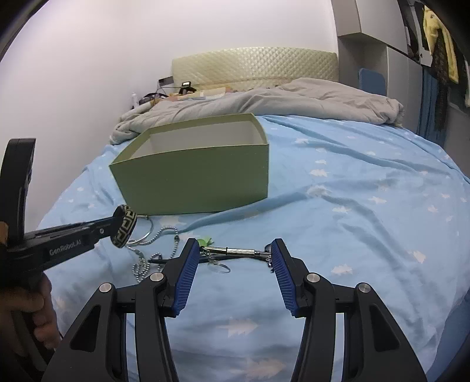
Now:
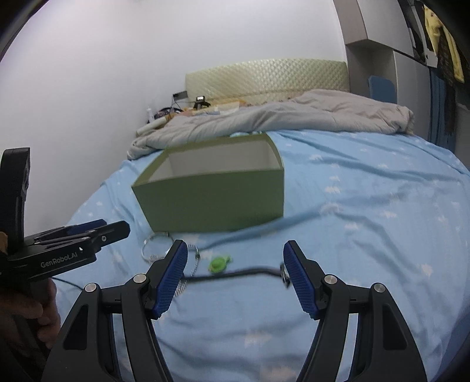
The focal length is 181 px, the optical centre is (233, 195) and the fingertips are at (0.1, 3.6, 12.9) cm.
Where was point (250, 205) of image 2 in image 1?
[232, 184]
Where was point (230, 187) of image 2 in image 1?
[212, 164]
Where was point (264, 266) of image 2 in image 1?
[247, 251]
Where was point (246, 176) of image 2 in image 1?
[229, 151]
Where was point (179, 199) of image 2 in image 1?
[158, 177]
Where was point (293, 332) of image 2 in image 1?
[280, 321]
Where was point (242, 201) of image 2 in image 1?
[224, 179]
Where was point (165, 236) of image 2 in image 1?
[144, 219]
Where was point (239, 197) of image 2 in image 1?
[221, 174]
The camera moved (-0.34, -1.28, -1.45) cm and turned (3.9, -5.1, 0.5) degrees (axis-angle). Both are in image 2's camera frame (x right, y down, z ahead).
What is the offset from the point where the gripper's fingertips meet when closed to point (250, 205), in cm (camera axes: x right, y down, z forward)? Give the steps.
Match in image 1: (232, 184)
Lens distortion: small
Without the rotation = (232, 184) rotated by (-3.9, 5.1, -0.5) degrees = (248, 196)
Shift in y = 196 - 205 = -9 px, too small to triangulate
Depth by eye ~ 26.8 cm
Right of the camera = (x - centre x) * depth / focal length = (250 - 233) * 26.8 / 181 = 2.5 cm
Down from the camera = (y - centre y) * depth / focal length = (205 - 195) * 26.8 / 181 = 1.5 cm
From the fingertips = (right, down, depth) - fingertips = (2.5, 1.5, 26.8) - (0.1, 3.6, 12.9) = (2.4, -2.1, 13.9) cm
Would the fingertips close on that exact spot? no
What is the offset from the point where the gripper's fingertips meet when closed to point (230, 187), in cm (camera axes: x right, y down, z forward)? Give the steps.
Match in image 1: (212, 164)
Lens distortion: small
Without the rotation = (212, 164) rotated by (-3.9, 5.1, -0.5) degrees = (228, 177)
Shift in y = 177 - 187 = -10 px
Pixels from centre = 177 - 195 = -18 px
Depth = (focal length * move down - pixels from centre * move ahead) / shift = (181 * (-1.28) - (-18) * (-1.45)) / (-10) = (-231.68 - 26.1) / (-10) = -257.78 / (-10) = 25.8 cm
Right of the camera = (x - centre x) * depth / focal length = (230 - 233) * 25.8 / 181 = -0.4 cm
Down from the camera = (y - centre y) * depth / focal length = (187 - 195) * 25.8 / 181 = -1.1 cm
From the fingertips = (right, down, depth) - fingertips = (-0.4, -1.1, 25.8) - (0.1, 3.6, 12.9) = (-0.5, -4.7, 12.9) cm
Would the fingertips close on that exact spot? no
